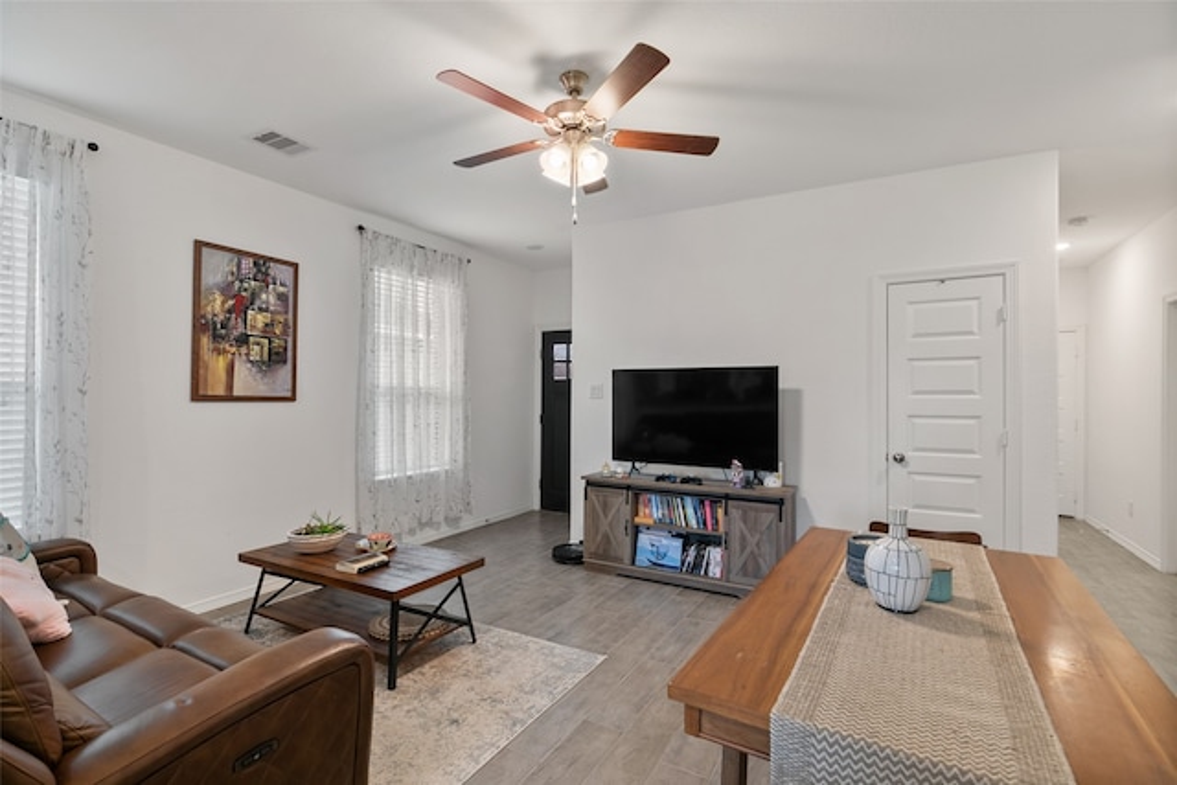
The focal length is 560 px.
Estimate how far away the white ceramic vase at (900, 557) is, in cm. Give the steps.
Edge pixels: (899, 508), (899, 613)
True size ≈ 25.8 cm
Size in pixels = 613 - 508 = 105 px
Distance from the camera = focal length · true size / size in pixels = 560 · 25.8 / 105 = 137.6 cm
